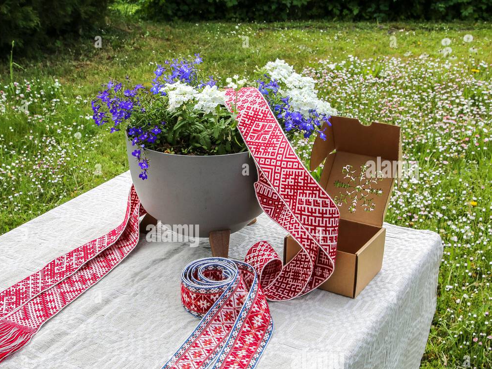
Which of the grey planter pot and the brown cardboard box is the physically bigger object? The brown cardboard box.
what length is the flower arrangement
Round it. 0.4 meters.
Tell me the distance from the viewpoint to the open box lid. Round it. 1.8 meters.
I'd like the distance from the camera to the flower arrangement. Round it. 1.6 meters.
Could a parallel gripper set to 0.3 meters close around the brown cardboard box? Yes.
